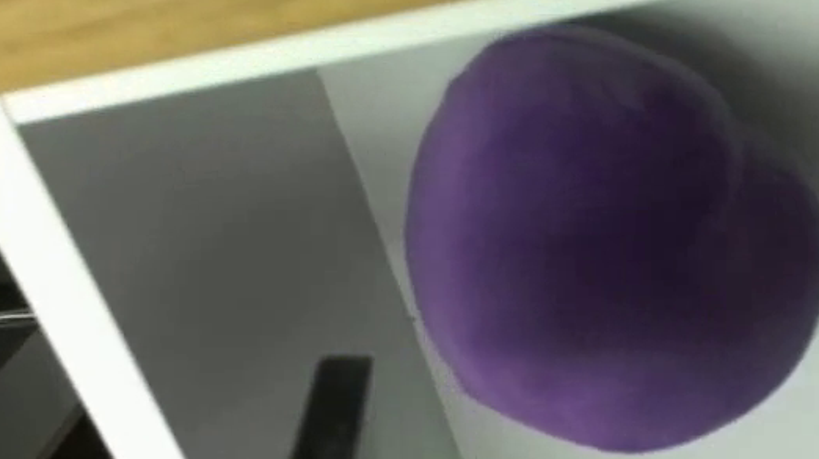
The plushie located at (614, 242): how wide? Probably around 76mm.
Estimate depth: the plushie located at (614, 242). Looks like 185mm.
